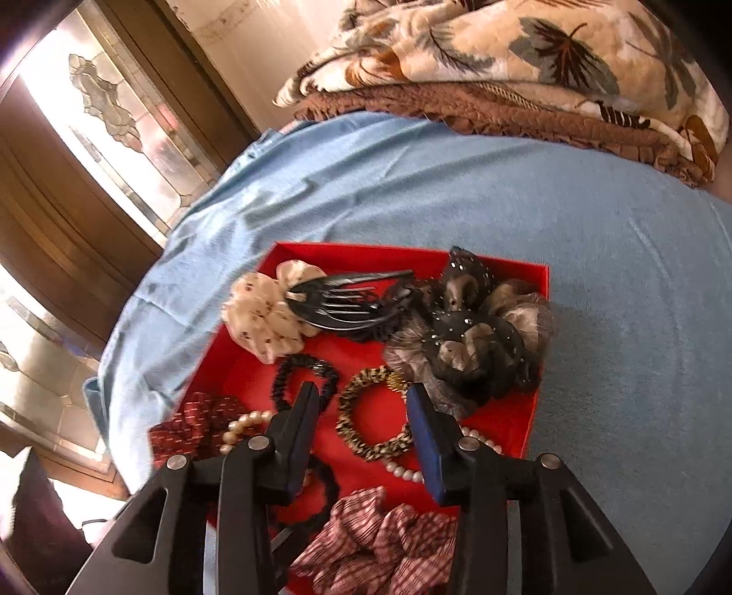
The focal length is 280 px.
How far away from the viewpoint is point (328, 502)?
0.13m

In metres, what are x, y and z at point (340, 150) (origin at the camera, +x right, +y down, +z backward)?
(-0.034, -0.268, -0.398)

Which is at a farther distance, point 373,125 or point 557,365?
point 373,125

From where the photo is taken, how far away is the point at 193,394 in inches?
7.68

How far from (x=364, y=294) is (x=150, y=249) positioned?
3.001 feet

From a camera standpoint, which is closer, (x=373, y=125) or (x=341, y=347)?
(x=341, y=347)

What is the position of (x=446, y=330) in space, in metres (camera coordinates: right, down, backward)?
(0.042, 0.007, -0.133)

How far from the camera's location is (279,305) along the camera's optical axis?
0.21m

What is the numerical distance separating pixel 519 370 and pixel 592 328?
0.297 feet

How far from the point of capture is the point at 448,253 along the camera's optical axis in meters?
0.18

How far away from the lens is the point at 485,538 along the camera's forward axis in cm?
4.1

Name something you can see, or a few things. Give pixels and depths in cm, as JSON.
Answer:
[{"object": "dark studded bow", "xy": [471, 316], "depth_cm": 13.3}, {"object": "red tray", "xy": [513, 430], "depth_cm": 13.2}, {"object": "leopard-print scrunchie", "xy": [371, 417], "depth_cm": 17.0}]

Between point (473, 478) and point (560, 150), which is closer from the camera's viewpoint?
point (473, 478)

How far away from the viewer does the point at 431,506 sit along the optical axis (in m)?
0.13

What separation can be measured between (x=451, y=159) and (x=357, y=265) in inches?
7.91

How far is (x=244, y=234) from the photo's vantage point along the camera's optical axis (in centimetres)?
33.5

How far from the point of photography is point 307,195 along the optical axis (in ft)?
1.19

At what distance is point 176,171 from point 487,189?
98.2 cm
